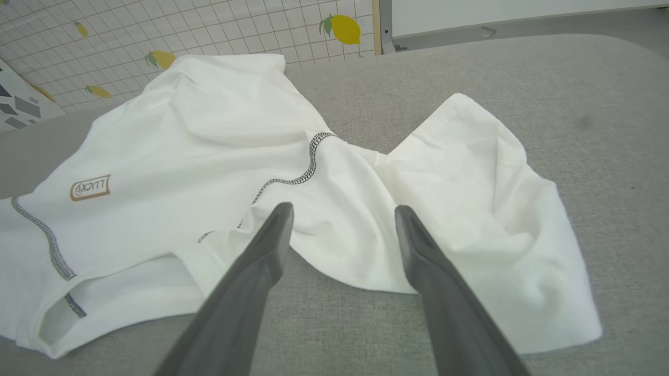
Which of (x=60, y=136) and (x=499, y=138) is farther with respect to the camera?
(x=60, y=136)

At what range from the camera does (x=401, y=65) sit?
32.3cm

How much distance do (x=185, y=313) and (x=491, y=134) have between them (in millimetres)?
259

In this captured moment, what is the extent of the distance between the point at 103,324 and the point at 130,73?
1011mm

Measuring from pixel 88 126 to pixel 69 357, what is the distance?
0.330 meters

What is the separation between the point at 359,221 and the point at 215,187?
13.5cm

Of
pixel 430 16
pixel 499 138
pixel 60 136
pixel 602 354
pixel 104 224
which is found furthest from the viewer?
pixel 430 16

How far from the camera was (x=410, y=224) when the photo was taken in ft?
0.303

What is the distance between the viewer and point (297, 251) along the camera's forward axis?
0.177 m

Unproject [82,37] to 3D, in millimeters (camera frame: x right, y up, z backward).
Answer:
(-795, 472, -764)

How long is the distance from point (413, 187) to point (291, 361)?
0.131m

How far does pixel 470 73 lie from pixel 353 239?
239 mm

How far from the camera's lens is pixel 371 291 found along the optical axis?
0.541ft

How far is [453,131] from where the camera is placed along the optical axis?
209 mm

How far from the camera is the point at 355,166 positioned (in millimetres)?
190

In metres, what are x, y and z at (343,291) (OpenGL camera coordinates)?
(0.006, -0.068, -0.167)

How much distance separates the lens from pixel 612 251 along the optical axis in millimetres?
155

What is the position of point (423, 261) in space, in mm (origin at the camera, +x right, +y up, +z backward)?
(28, -23, -80)

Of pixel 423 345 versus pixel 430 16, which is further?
pixel 430 16

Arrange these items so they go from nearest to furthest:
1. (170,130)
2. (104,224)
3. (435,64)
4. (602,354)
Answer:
(602,354) → (104,224) → (170,130) → (435,64)

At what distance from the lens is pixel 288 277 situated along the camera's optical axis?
0.582 feet

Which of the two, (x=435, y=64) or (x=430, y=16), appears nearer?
(x=435, y=64)

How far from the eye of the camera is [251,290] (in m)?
0.072
